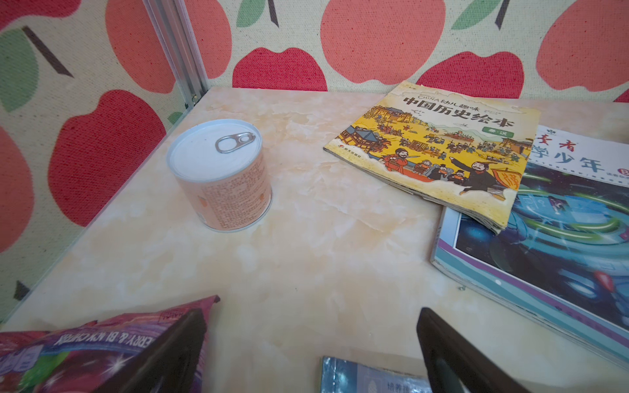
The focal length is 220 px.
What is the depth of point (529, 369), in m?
0.132
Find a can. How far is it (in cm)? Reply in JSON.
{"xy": [221, 174], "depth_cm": 15.8}
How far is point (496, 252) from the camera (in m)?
0.175
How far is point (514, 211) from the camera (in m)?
0.202
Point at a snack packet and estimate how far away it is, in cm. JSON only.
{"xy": [85, 354], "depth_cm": 11.6}
